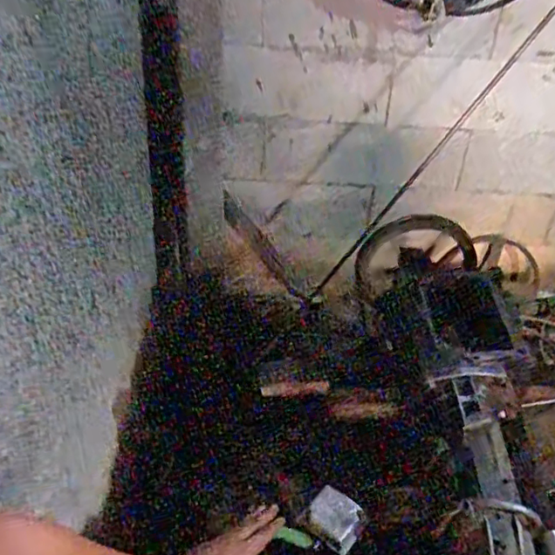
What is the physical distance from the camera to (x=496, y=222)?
1.731 metres

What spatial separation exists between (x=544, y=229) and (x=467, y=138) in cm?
43.6

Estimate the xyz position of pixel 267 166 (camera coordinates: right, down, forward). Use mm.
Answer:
(-24, -322, 1704)

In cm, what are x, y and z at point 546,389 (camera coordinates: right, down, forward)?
(84.9, 35.3, 170.7)

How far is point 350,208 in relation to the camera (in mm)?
1777

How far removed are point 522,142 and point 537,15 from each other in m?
0.375

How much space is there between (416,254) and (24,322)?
0.698m

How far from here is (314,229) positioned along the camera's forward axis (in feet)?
5.942

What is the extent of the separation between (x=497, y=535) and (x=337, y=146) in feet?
3.917

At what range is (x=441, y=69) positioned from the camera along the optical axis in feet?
4.626

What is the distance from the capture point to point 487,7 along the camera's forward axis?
1257mm

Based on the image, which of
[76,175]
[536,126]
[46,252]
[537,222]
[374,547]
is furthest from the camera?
[537,222]

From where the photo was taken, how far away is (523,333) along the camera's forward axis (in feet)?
6.128

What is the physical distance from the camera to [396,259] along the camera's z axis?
104.2 centimetres

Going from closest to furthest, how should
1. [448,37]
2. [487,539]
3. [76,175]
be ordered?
[487,539]
[76,175]
[448,37]

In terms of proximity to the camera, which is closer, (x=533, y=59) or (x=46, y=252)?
(x=46, y=252)

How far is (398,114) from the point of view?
1549 mm

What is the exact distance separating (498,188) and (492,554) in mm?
1231

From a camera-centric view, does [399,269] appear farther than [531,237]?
No

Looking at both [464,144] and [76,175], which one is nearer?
[76,175]

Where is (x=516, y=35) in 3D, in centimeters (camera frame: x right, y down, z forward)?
(55.8, -56.0, 132.9)

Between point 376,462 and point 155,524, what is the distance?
508 mm

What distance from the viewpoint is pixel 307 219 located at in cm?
181.5
